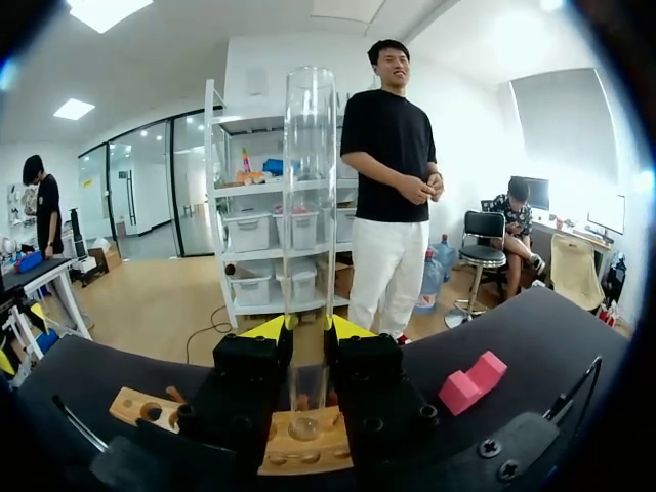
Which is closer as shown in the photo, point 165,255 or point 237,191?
point 237,191

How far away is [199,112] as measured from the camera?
2.47 metres

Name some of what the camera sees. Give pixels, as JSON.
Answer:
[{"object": "clear test tube", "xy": [310, 185]}]

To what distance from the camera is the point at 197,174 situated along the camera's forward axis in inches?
108.43

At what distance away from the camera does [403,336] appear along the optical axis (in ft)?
3.86

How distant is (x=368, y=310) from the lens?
0.99 metres

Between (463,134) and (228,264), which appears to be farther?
(463,134)

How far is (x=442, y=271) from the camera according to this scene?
4.511 feet

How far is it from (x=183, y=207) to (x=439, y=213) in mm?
3391

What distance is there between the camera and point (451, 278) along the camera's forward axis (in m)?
1.97

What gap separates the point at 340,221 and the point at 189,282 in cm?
186.3

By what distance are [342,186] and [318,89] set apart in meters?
1.27

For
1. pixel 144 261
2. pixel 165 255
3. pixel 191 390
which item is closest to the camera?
pixel 191 390

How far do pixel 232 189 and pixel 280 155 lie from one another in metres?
0.62

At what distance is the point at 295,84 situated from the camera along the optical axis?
78 mm

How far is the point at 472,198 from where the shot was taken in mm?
1937

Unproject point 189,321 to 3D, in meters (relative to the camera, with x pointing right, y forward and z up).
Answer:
(-1.031, 1.467, -0.673)

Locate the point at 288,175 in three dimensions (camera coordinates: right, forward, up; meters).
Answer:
(-0.011, 0.085, 0.026)
